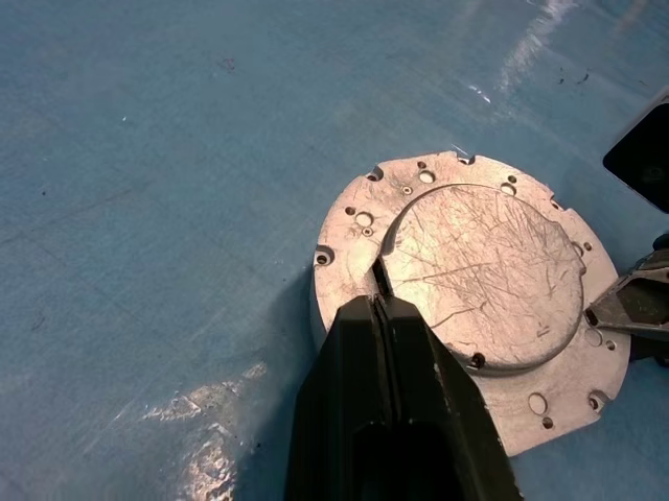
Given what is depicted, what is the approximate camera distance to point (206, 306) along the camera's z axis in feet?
0.446

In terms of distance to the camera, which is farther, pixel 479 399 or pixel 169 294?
pixel 169 294

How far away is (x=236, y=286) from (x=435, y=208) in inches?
2.81

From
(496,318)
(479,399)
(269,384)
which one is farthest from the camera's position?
(269,384)

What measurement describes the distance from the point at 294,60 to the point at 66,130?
0.118 m

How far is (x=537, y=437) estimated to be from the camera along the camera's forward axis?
100 millimetres

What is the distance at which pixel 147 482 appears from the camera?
0.106m

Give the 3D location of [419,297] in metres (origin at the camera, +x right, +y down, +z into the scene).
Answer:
(0.022, 0.011, 0.104)

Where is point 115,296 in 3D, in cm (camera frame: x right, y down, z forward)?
(-6.9, 1.4, 12.9)

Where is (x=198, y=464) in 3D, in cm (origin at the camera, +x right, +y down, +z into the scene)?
(-3.7, 5.8, 11.2)

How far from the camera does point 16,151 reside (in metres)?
0.150

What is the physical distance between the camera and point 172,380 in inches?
4.74

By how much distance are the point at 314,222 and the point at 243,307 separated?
0.047m

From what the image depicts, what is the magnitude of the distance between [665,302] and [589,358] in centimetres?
4.7

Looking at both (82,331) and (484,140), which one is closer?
(82,331)

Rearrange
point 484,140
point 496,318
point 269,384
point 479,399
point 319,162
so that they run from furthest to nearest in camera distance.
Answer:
1. point 484,140
2. point 319,162
3. point 269,384
4. point 496,318
5. point 479,399

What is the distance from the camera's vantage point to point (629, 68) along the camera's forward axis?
350 millimetres

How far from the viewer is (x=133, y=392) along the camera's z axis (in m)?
0.116

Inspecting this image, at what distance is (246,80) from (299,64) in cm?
3.4

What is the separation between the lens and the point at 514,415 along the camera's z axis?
0.100m

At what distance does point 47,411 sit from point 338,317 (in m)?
0.086

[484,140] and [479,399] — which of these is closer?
[479,399]

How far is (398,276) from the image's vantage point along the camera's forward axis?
106mm
